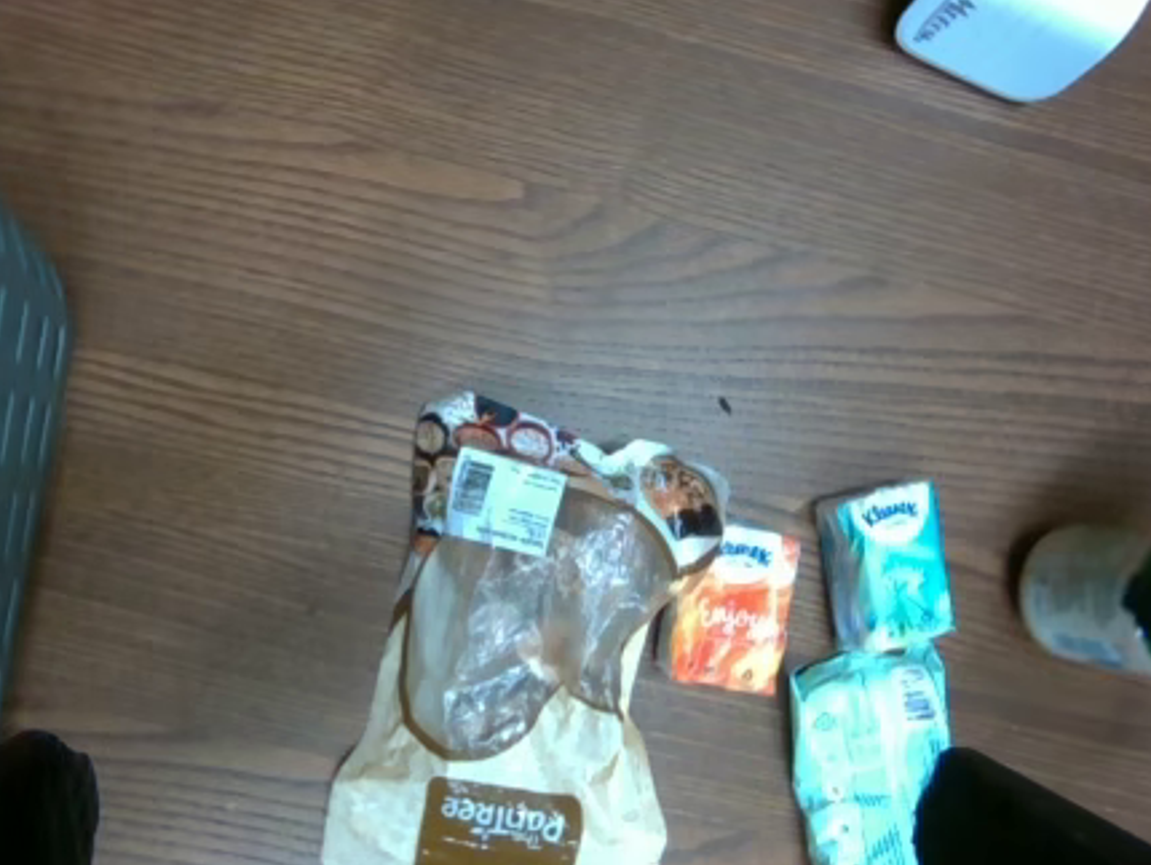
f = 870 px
Measure the width of the white printed label at (504,502) from the image.
Options: 3.1 cm | 4.7 cm
-> 4.7 cm
What's the range from the camera to the tan bag at (491,799)?
Options: 52.7 cm | 37.5 cm | 26.7 cm | 19.0 cm
-> 37.5 cm
From this vantage point, how far off is the white printed label at (504,502)?
Options: 19.8 cm | 71.6 cm | 10.4 cm | 37.7 cm
-> 37.7 cm
